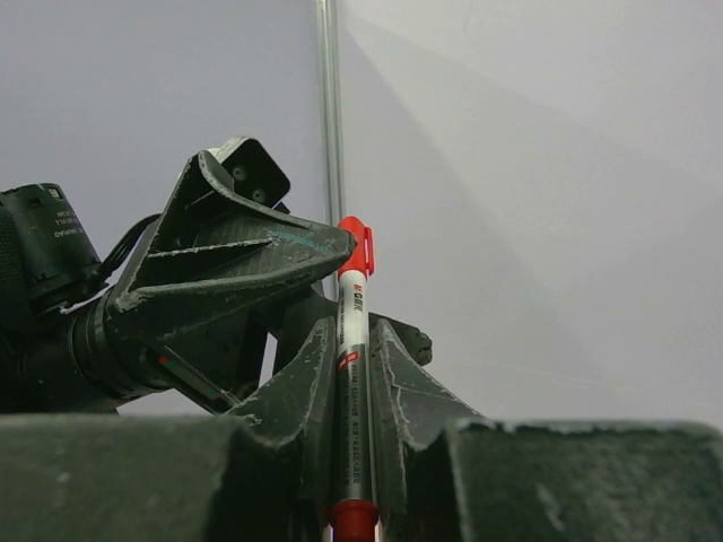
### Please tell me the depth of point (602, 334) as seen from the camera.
70.2 cm

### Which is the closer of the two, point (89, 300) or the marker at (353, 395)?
the marker at (353, 395)

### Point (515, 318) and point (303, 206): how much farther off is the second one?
14.8 cm

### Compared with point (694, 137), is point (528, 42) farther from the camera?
yes

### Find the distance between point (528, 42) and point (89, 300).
69.6 cm

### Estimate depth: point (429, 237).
87.0 cm

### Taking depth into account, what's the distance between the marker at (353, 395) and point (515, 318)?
71.7 cm

